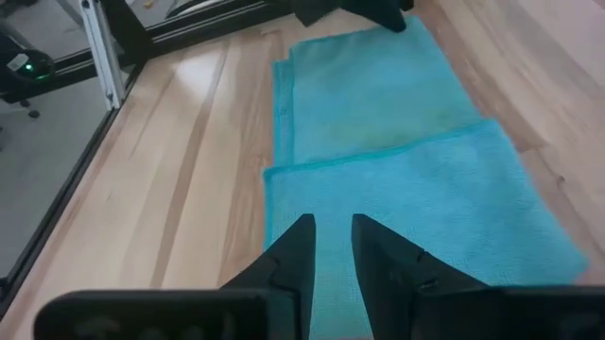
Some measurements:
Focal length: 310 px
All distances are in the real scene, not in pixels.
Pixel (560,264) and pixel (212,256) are 0.200 m apart.
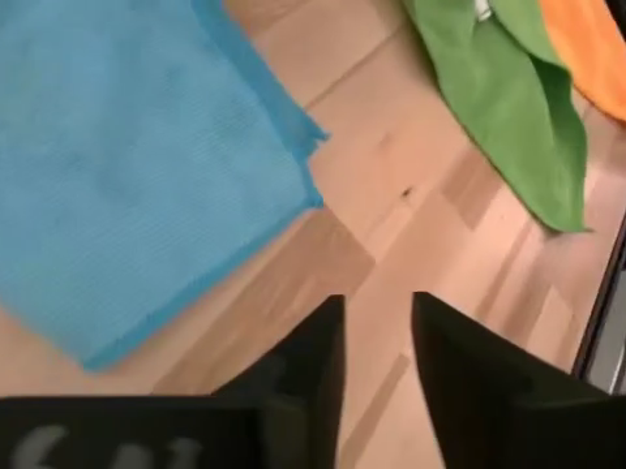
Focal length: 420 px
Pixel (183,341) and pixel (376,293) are 0.104 m apart.
